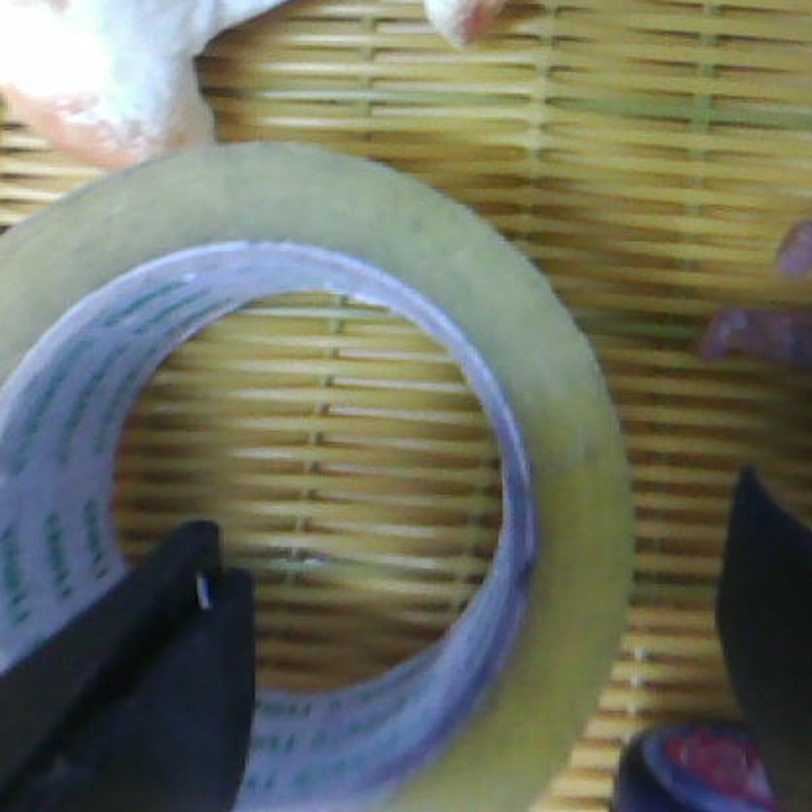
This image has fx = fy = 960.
How far must I translate sideways so my jaws align with the yellow basket near (643,121)?
1) 1.3 inches to the right
2) 1.3 inches to the left
=> 1) 1.3 inches to the right
Question for the scene: gripper goes 2 inches ahead in its facing direction — is the yellow basket near (643,121) still beyond it?
1) Yes
2) No
=> 1) Yes
